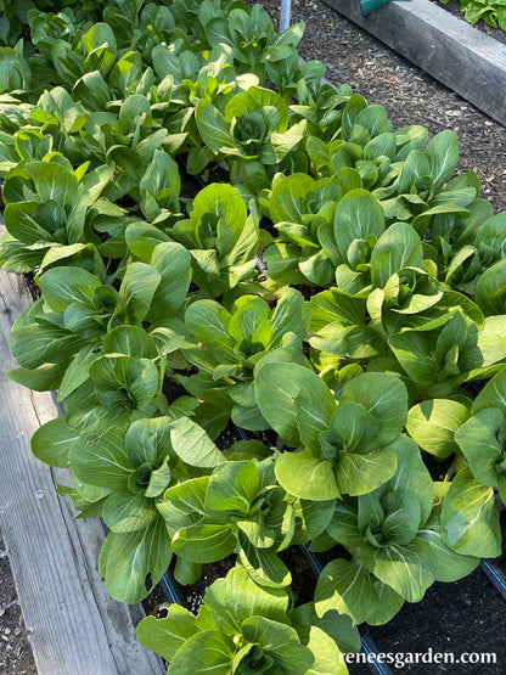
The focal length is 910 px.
Input: What distance separates the rosette of leaves at (x=388, y=546) from the camera?
Output: 1.25 m or so.
Input: Camera-to-broad green leaf at (x=471, y=518) range?
Output: Close to 1.25 m.
Input: Tell me the distance between the camera and the surface at (x=423, y=174).
Output: Roughly 1.65 m.
Input: I want to know how far the surface at (x=398, y=547) is from the camera.
Output: The depth is 1.25 m.
Input: Now find how far the broad green leaf at (x=471, y=518) is from the rosette of leaves at (x=388, y=546).
Output: Somewhere around 0.12 m.
Input: I'm wondering how far the surface at (x=398, y=547) is from the surface at (x=181, y=519).
Output: roughly 0.30 m
